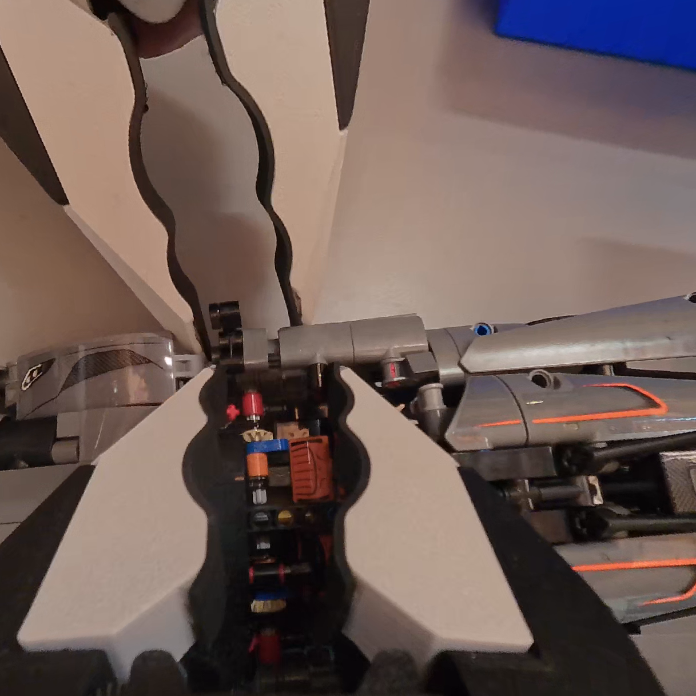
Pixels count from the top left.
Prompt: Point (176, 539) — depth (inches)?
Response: About 2.7 inches.

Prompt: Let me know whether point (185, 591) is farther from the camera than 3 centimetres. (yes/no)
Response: Yes.

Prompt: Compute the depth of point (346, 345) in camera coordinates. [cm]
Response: About 15.4 centimetres.

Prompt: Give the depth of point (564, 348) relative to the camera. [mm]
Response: About 153 millimetres.

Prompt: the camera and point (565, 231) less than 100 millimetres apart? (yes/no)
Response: No.

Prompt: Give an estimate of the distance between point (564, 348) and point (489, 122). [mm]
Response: About 154 millimetres.

